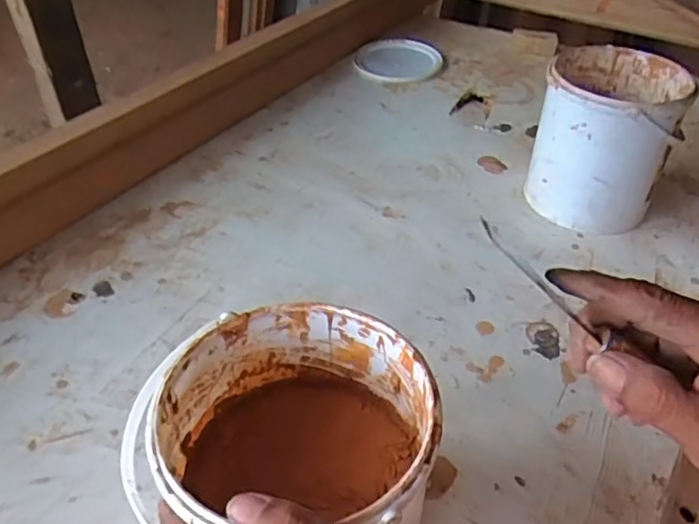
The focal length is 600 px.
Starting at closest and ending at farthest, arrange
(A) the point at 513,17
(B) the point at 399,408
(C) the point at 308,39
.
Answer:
(B) the point at 399,408 → (C) the point at 308,39 → (A) the point at 513,17

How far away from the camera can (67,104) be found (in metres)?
1.580

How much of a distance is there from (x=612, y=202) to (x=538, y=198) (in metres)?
0.100

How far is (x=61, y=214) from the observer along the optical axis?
776 mm

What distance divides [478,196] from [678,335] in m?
0.617

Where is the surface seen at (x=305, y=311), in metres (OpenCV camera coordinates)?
(-0.033, 0.037, 0.449)

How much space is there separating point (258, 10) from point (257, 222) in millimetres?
1992

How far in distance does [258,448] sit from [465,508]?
0.639ft

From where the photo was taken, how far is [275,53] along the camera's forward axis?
1.048 meters

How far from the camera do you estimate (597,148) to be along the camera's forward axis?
0.719m

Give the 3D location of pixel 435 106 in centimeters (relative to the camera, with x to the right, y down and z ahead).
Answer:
(15.5, -27.9, 107.1)

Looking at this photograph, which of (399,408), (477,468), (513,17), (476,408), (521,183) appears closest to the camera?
(399,408)

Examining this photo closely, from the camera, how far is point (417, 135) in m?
0.997

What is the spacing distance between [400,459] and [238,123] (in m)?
0.731

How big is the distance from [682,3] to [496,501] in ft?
3.797

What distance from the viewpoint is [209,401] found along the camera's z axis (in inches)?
18.02

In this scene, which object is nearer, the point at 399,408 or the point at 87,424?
the point at 399,408

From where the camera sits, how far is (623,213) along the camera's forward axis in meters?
0.781

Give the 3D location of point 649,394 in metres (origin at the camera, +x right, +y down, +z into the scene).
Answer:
(0.141, 0.062, 0.274)

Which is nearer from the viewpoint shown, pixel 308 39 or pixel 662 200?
pixel 662 200

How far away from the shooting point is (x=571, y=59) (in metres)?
0.812

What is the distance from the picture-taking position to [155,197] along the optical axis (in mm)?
858

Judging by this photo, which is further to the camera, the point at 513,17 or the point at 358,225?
the point at 513,17
